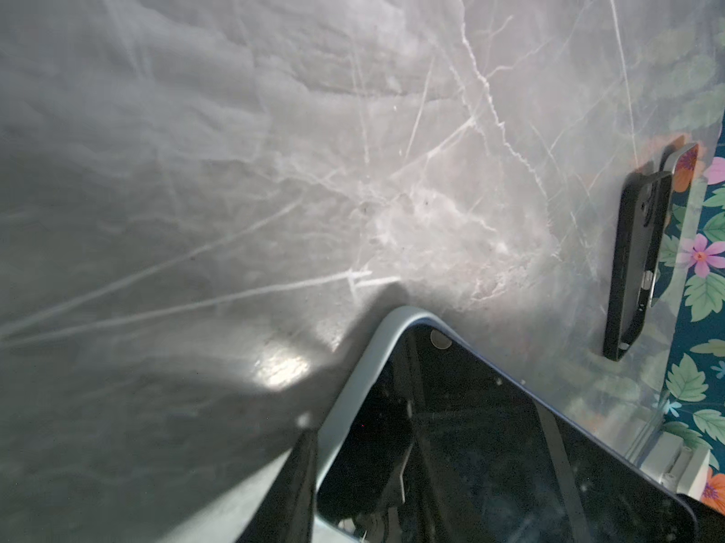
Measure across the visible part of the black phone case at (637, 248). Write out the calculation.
True span ≈ 15.6 cm
Edge pixels: (622, 355), (649, 174)
Span in the image = √((649 − 622)² + (355 − 174)²) = 183 px
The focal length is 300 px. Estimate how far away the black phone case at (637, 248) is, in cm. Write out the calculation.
Depth = focal length × true span ÷ span in the image = 300 × 15.6 ÷ 183 = 25.6 cm
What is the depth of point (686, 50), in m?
0.259
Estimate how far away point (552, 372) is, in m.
0.217
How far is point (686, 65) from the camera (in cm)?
26.6
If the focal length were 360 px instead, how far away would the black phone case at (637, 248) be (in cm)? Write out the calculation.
Depth = focal length × true span ÷ span in the image = 360 × 15.6 ÷ 183 = 30.7 cm
